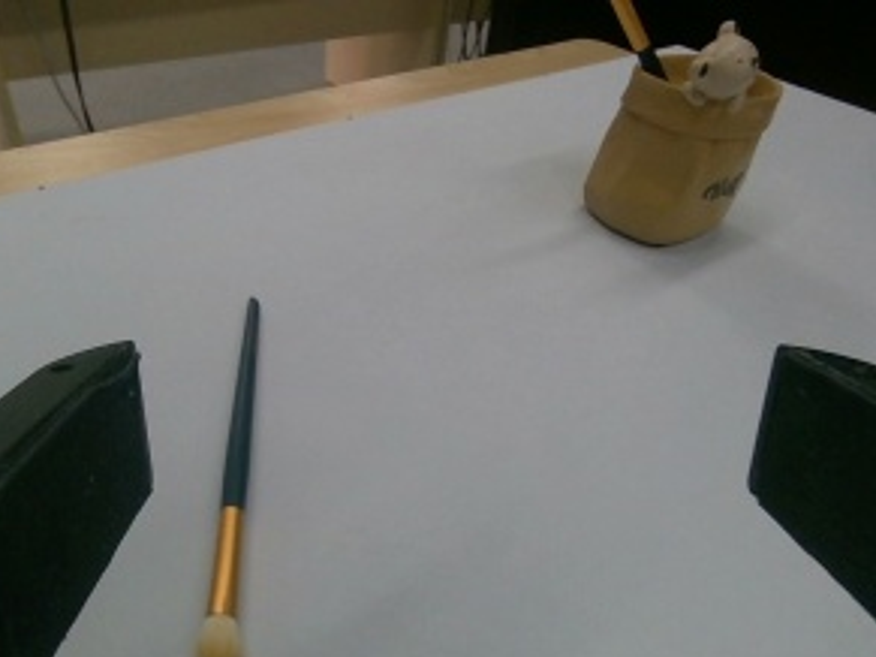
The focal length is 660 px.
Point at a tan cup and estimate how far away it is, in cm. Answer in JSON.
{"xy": [675, 149], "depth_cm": 31.5}
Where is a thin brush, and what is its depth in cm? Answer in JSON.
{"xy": [221, 649], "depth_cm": 16.8}
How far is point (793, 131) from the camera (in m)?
0.49
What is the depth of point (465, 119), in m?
0.46
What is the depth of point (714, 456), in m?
0.24
